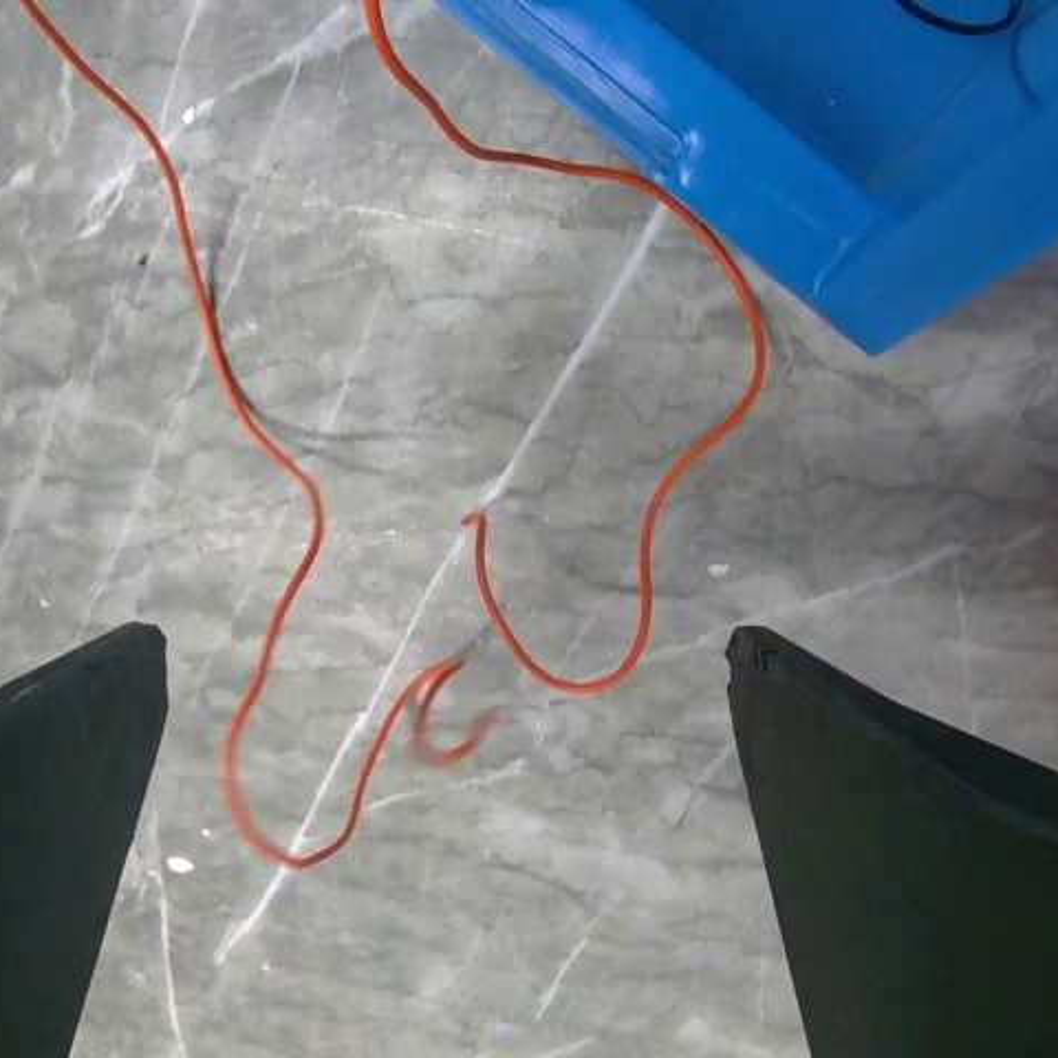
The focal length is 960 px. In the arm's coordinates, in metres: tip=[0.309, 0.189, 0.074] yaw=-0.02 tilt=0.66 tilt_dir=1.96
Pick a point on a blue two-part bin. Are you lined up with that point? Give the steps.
Blue two-part bin: pixel (898, 203)
Going straight down, the gripper lands at: (541, 532)
Error right in the image ≈ 0.060 m
Error up in the image ≈ 0.065 m
Image right, in the arm's axes = (cos(yaw), sin(yaw)) = (cos(-0.02), sin(-0.02)) = (1.000, -0.020)
Image up, in the arm's axes = (-sin(yaw), cos(yaw)) = (0.020, 1.000)
Move = error right * image right + error up * image up = 0.060 * (1.000, -0.020) + 0.065 * (0.020, 1.000) = (0.061, 0.064) m
New position = tip + move = (0.309, 0.189) + (0.061, 0.064) = (0.370, 0.253) m
Length of the move = sqrt(0.061^2 + 0.064^2) = 0.088 m
Lined up (within 0.02 m)? 0.088 >= 0.02, so no
